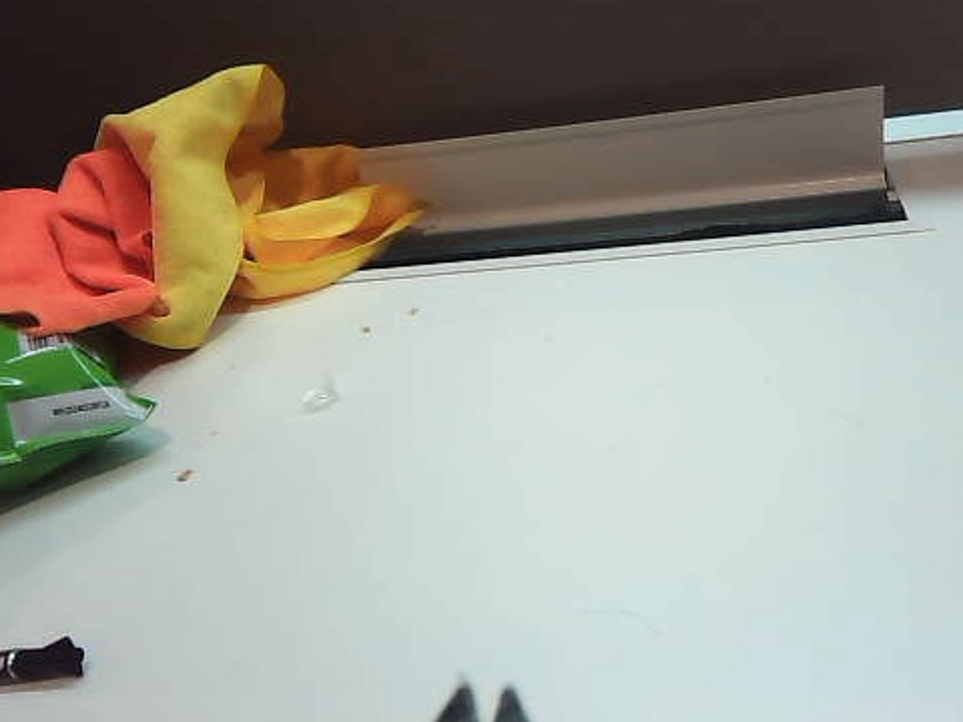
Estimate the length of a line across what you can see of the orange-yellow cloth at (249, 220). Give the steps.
Physical size ≈ 13.7 cm
Endpoints: (187, 88), (284, 293)
Size in the image = √((284 - 187)² + (293 - 88)²) = 227 px
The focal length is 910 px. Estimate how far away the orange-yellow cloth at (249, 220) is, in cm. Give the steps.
Distance = focal length · physical size / size in the image = 910 · 13.7 / 227 = 54.9 cm
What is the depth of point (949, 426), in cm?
36.5
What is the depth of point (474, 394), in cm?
44.9
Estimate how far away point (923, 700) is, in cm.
26.0
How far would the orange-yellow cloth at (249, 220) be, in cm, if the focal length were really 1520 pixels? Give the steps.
Distance = focal length · physical size / size in the image = 1520 · 13.7 / 227 = 91.7 cm
